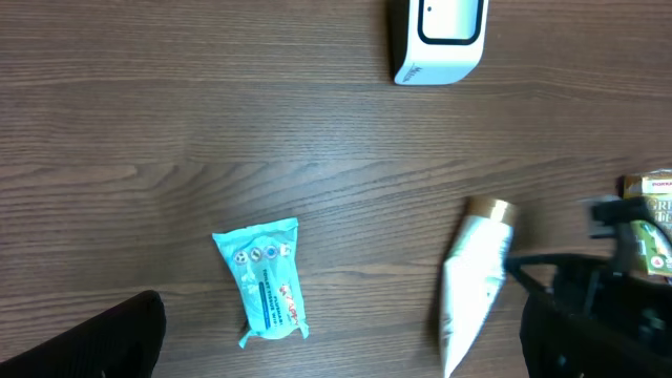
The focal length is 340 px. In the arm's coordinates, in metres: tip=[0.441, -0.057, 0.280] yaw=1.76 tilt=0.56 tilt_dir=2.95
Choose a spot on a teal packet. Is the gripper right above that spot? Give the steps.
Teal packet: at (257, 247)
Spot straight below the gripper: (278, 236)
Gap right in the picture ≈ -0.021 m
Gap up in the picture ≈ -0.010 m
Picture right, in the arm's axes = (cos(yaw), sin(yaw)) = (cos(1.76), sin(1.76)) = (-0.188, 0.982)
Picture up, in the arm's axes = (-sin(yaw), cos(yaw)) = (-0.982, -0.188)
Move = gap right × picture right + gap up × picture up = -0.021 × (-0.188, 0.982) + (-0.010) × (-0.982, -0.188) = (0.014, -0.019) m
Target = tip + move = (0.441, -0.057) + (0.014, -0.019) = (0.455, -0.076) m
Length of the move = √(0.014² + (-0.019)²) = 0.024 m
Lined up (within 0.02 m)? 0.024 ≥ 0.02, so no
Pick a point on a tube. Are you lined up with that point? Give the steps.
Tube: at (475, 274)
Spot straight below the gripper: (278, 236)
Gap right in the picture ≈ 0.224 m
Gap up in the picture ≈ -0.045 m
Picture right, in the arm's axes = (cos(yaw), sin(yaw)) = (cos(1.76), sin(1.76)) = (-0.188, 0.982)
Picture up, in the arm's axes = (-sin(yaw), cos(yaw)) = (-0.982, -0.188)
Move = gap right × picture right + gap up × picture up = 0.224 × (-0.188, 0.982) + (-0.045) × (-0.982, -0.188) = (0.002, 0.228) m
Target = tip + move = (0.441, -0.057) + (0.002, 0.228) = (0.443, 0.171) m
Length of the move = √(0.002² + 0.228²) = 0.228 m
Lined up (within 0.02 m)? 0.228 ≥ 0.02, so no
